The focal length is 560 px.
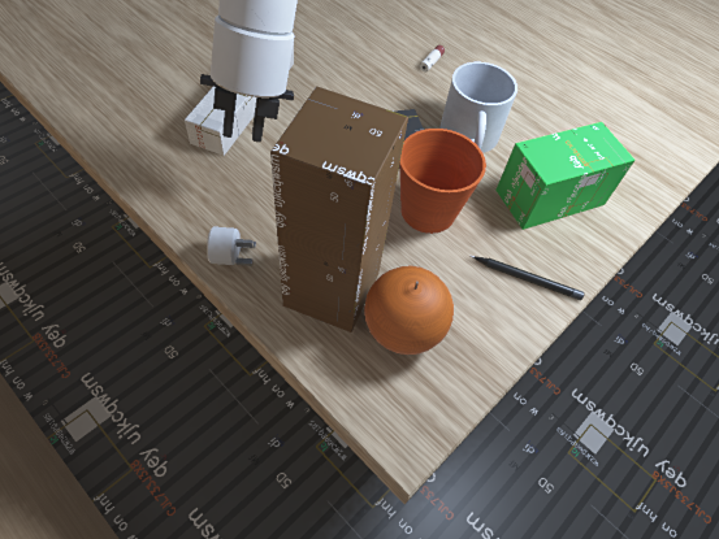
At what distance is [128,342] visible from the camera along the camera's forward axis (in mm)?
1273

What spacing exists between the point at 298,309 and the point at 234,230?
4.04 inches

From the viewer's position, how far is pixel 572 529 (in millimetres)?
1117

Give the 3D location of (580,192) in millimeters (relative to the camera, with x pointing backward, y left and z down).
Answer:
(-613, -244, -85)

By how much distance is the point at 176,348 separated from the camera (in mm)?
1273

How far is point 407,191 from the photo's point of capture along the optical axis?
1.887 ft

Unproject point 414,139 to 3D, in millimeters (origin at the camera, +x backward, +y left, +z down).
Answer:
(-587, -57, -136)

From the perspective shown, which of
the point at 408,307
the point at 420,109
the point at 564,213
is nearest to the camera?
the point at 408,307

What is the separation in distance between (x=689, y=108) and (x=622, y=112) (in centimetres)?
10.5

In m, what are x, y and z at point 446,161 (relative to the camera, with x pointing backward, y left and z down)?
(-0.617, -0.096, -0.119)

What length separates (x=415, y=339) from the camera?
19.13 inches

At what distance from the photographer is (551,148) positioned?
0.599 m

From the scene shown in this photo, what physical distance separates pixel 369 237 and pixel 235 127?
308 mm

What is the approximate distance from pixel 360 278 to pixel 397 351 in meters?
0.081

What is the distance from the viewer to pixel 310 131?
0.393 meters

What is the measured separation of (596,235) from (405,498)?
1.212 ft

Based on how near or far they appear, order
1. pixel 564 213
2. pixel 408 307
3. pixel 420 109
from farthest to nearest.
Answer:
pixel 420 109, pixel 564 213, pixel 408 307

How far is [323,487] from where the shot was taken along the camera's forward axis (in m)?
1.128

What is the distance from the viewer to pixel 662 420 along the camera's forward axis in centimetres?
126.2

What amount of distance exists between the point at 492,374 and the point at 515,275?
11.8cm

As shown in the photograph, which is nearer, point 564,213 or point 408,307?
point 408,307

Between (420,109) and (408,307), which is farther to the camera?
(420,109)
